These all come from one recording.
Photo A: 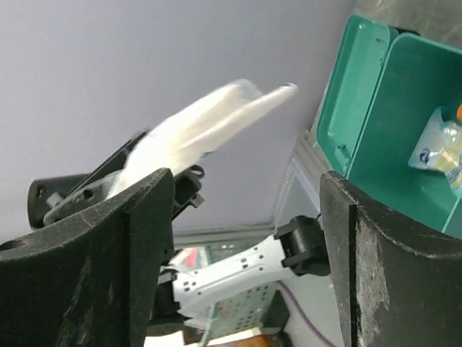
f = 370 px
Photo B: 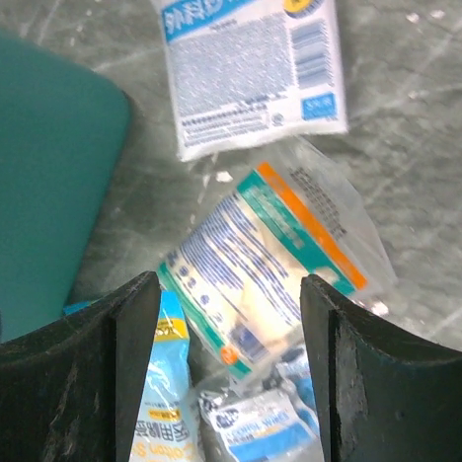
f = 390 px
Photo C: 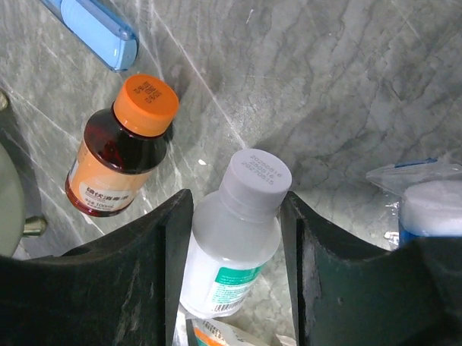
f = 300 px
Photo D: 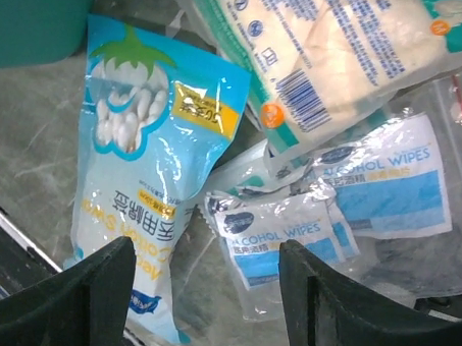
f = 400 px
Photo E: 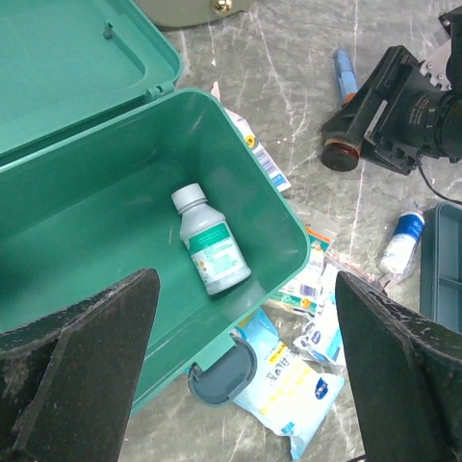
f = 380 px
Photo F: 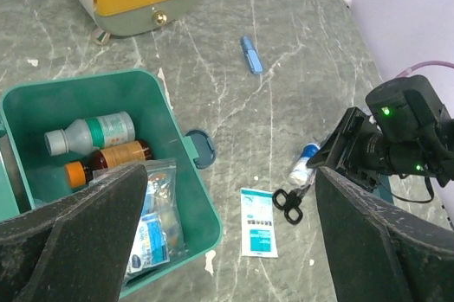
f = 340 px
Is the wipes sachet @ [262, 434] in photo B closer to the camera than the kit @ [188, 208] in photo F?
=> Yes
